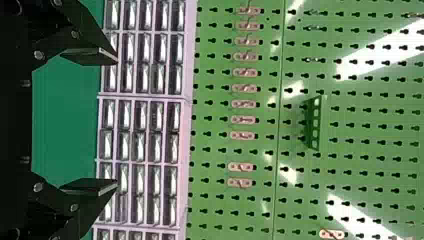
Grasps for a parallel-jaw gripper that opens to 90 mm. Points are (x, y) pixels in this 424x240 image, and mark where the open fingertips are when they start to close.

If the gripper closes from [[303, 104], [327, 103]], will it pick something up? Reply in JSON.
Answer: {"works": false, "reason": "off_balance"}

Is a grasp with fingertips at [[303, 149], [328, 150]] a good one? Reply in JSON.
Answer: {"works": false, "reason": "off_balance"}

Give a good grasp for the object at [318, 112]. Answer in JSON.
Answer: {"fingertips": [[305, 123], [331, 125]]}

